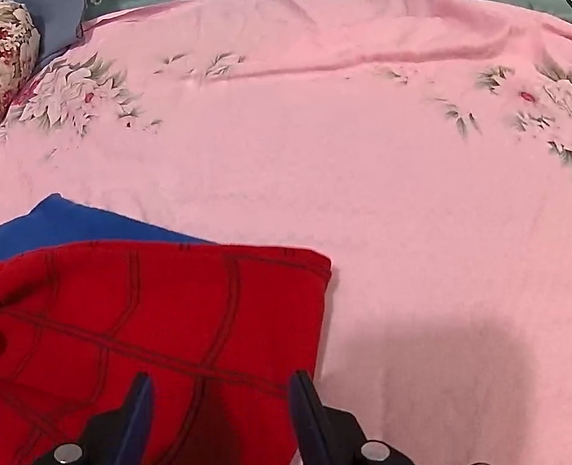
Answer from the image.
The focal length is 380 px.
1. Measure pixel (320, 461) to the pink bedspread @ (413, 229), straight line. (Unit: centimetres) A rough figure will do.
16cm
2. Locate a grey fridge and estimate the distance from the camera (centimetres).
I don't see the grey fridge anywhere in the frame.
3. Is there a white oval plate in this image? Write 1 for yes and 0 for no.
0
